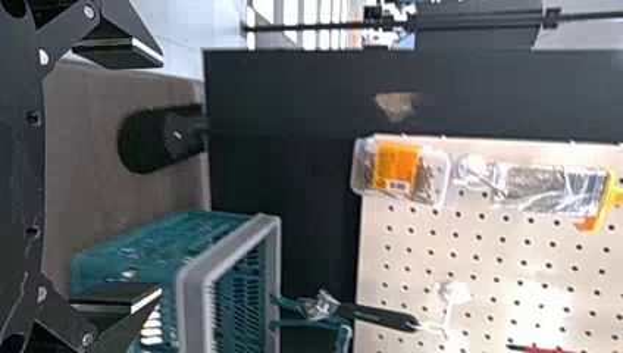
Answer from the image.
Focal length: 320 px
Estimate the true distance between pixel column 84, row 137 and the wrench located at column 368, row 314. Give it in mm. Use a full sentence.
The actual distance between pixel column 84, row 137 and the wrench located at column 368, row 314 is close to 368 mm.

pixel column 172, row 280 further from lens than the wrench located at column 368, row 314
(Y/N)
N.

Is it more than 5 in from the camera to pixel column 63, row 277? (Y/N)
Y.

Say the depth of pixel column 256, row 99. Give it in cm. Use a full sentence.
In camera coordinates, pixel column 256, row 99 has a depth of 50.7 cm.

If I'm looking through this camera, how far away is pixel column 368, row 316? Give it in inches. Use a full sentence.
The distance between the lens and pixel column 368, row 316 is 15.0 in.

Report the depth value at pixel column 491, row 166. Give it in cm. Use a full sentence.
From the lens, pixel column 491, row 166 is about 34.1 cm away.

